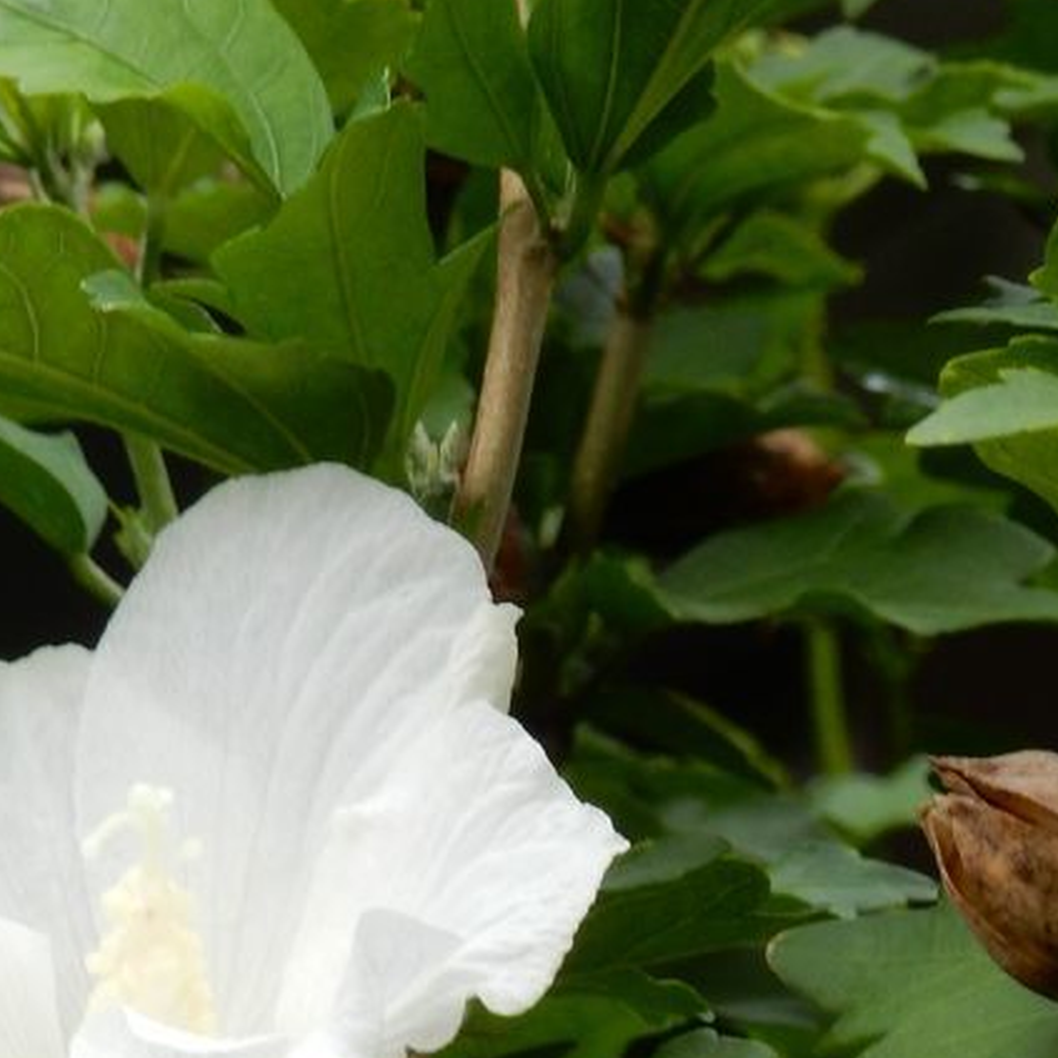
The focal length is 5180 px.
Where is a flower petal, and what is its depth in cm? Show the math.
Location: (281, 696)
Endpoints: (223, 1031), (371, 478)
Size in pixels = √((371 - 223)² + (1031 - 478)²) = 572 px
Physical size ≈ 4.4 cm
Distance from the camera = focal length × physical size / size in pixels = 5180 × 4.4 / 572 = 39.8 cm
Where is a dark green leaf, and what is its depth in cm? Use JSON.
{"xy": [18, 338], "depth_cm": 39.3}
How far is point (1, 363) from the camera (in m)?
0.39
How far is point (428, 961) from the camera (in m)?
0.36
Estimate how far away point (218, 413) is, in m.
0.40
